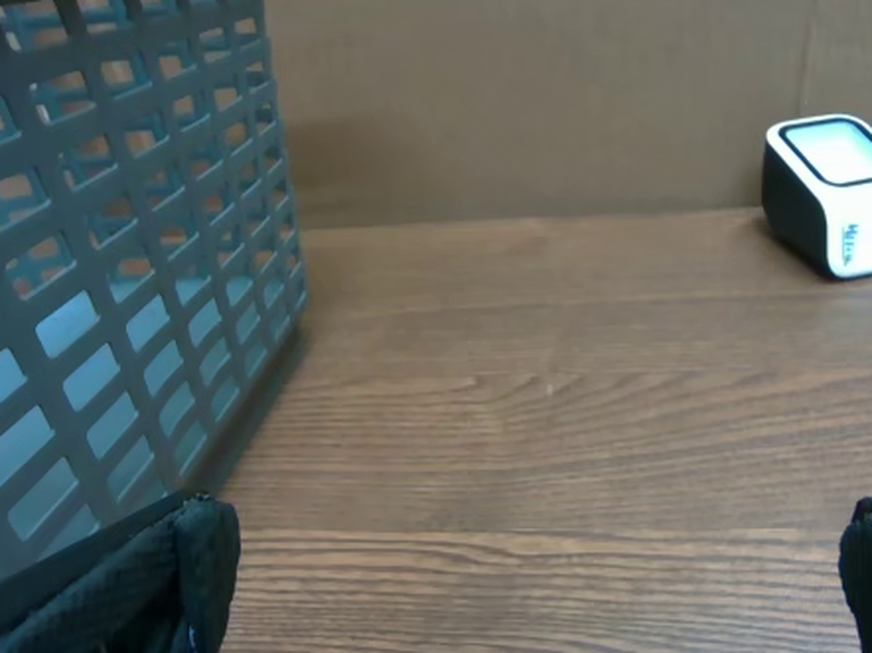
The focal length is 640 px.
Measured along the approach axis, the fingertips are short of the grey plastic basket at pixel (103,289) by 14.1 centimetres.
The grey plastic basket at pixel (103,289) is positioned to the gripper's left.
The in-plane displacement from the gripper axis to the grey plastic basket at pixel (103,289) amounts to 15.7 centimetres left and 2.7 centimetres down.
